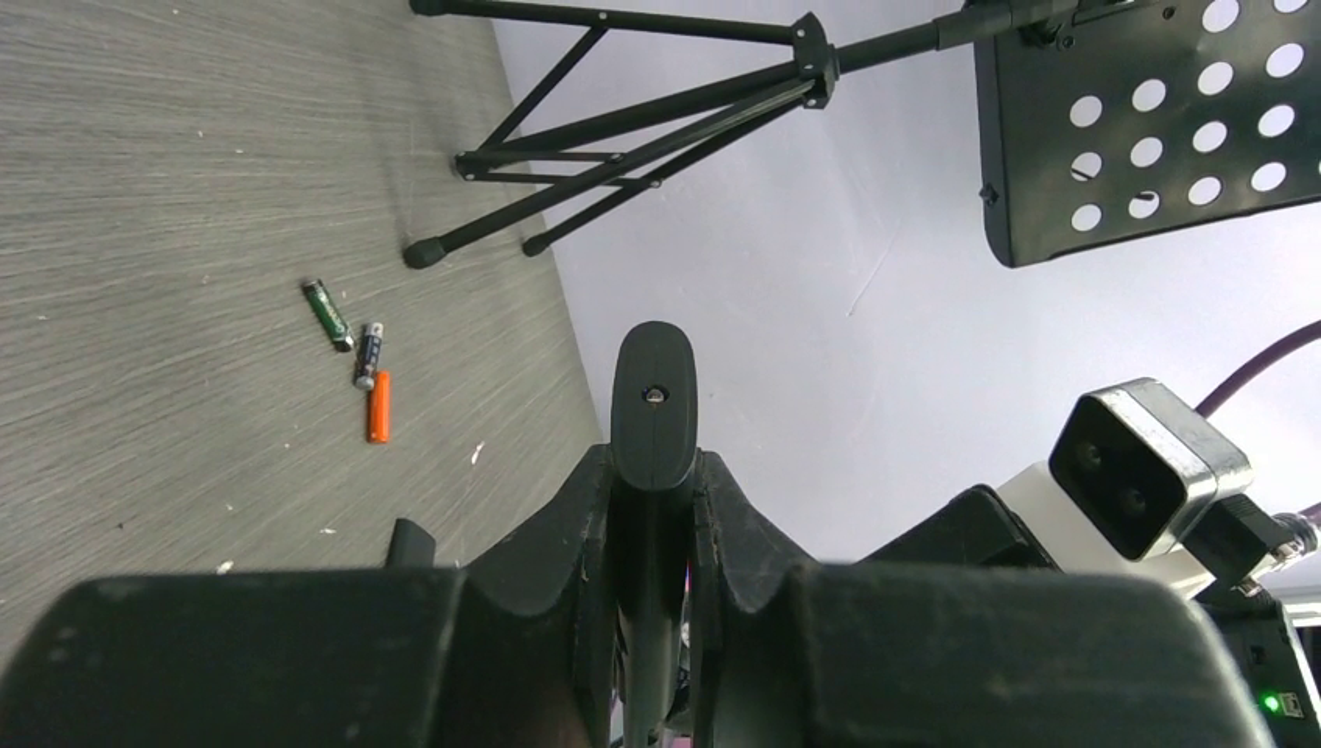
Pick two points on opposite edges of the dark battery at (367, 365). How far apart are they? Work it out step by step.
Actual span ≈ 4.3 cm
Edge pixels: (363, 390), (376, 322)
Span in the image = √((376 − 363)² + (390 − 322)²) = 69 px
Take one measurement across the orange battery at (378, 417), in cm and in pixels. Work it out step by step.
Actual span ≈ 4.3 cm
Edge pixels: (378, 443), (380, 371)
Span in the image = √((380 − 378)² + (443 − 371)²) = 72 px
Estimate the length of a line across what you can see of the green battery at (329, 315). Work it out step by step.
Actual span ≈ 4.4 cm
Edge pixels: (308, 280), (350, 351)
Span in the image = √((350 − 308)² + (351 − 280)²) = 82 px
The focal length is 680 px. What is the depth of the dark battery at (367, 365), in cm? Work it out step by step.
Distance = focal length × actual span / span in the image = 680 × 4.3 / 69 = 42.4 cm
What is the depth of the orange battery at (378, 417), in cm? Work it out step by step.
Distance = focal length × actual span / span in the image = 680 × 4.3 / 72 = 40.6 cm
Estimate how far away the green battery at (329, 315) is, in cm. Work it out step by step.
Distance = focal length × actual span / span in the image = 680 × 4.4 / 82 = 36.5 cm
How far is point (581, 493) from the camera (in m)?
0.109
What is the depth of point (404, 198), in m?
0.475
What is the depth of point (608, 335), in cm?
79.8
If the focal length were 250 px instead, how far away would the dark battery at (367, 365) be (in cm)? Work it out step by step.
Distance = focal length × actual span / span in the image = 250 × 4.3 / 69 = 15.6 cm
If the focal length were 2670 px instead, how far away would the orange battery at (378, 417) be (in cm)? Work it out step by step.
Distance = focal length × actual span / span in the image = 2670 × 4.3 / 72 = 159.5 cm
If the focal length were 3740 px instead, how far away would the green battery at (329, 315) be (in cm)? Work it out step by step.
Distance = focal length × actual span / span in the image = 3740 × 4.4 / 82 = 200.7 cm
